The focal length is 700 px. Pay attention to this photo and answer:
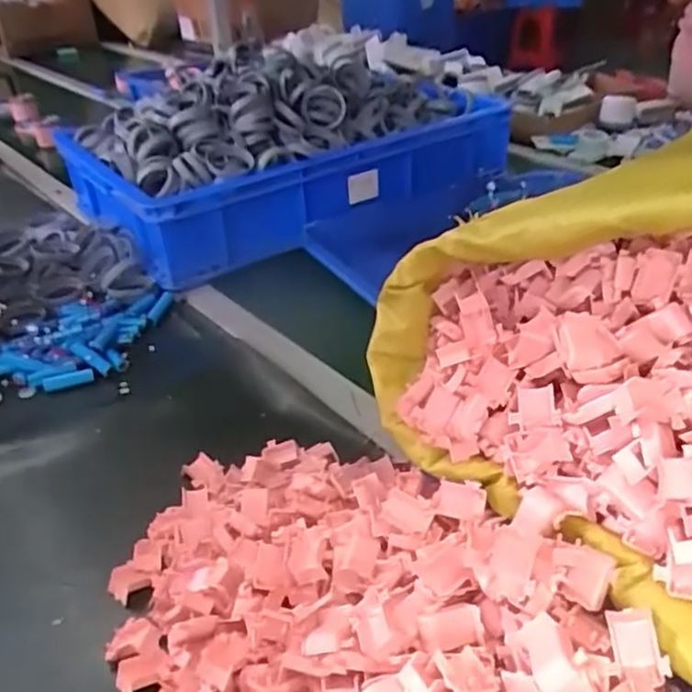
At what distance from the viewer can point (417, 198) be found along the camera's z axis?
105.7 cm

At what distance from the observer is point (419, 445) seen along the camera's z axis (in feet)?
1.495

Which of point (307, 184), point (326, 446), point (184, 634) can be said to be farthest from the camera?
point (307, 184)

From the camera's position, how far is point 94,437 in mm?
652

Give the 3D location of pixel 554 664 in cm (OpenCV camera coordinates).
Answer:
(9.4, 14.3, 31.4)

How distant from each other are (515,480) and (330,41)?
1511 millimetres

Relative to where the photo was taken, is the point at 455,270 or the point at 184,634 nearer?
the point at 184,634

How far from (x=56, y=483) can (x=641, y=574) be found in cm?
48.8

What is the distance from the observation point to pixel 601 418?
0.373m

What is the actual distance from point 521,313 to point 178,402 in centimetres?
38.1

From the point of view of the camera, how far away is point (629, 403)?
14.00 inches

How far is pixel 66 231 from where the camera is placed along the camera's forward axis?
99.6 centimetres

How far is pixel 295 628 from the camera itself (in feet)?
1.297

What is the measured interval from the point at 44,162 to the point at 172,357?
0.934 meters

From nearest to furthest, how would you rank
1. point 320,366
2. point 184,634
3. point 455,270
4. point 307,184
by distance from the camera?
point 184,634 → point 455,270 → point 320,366 → point 307,184

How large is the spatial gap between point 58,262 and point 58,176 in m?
0.517

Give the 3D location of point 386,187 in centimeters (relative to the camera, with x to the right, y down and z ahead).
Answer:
(5.9, -23.0, 101.4)

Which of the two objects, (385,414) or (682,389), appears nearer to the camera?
(682,389)

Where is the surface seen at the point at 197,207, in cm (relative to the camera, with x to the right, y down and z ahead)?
(-18.5, -17.2, 87.2)

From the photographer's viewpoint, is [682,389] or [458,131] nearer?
[682,389]

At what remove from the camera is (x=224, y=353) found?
0.750 metres

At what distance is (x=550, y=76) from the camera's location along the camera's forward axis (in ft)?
4.348

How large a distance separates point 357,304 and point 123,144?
16.24 inches
